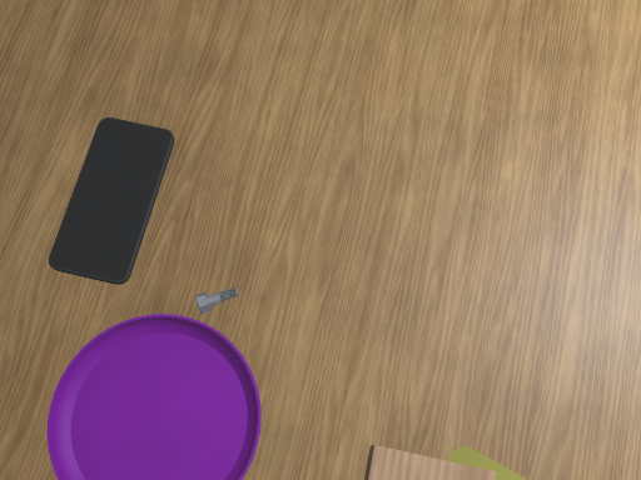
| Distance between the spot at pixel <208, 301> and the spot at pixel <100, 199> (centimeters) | 14.3 cm |
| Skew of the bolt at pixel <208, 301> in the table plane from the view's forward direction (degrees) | 70° |
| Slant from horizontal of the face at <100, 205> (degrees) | 0° |
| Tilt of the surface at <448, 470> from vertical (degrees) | 90° |
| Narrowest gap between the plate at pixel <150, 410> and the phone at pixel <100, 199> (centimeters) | 4.1 cm |
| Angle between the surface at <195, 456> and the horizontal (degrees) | 0° |
